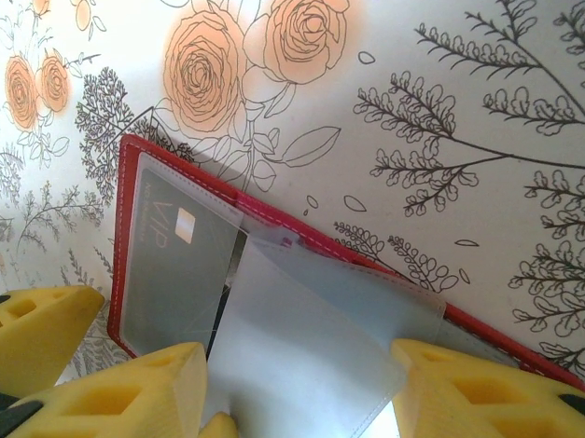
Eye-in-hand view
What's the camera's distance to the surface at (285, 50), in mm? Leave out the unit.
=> 102
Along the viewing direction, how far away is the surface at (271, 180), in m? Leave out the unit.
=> 0.113
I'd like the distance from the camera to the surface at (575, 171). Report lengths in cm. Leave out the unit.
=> 7.0
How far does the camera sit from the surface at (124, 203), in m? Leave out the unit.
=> 0.148
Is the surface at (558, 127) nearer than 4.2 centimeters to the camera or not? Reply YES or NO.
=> NO
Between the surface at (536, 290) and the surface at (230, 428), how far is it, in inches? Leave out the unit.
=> 4.1
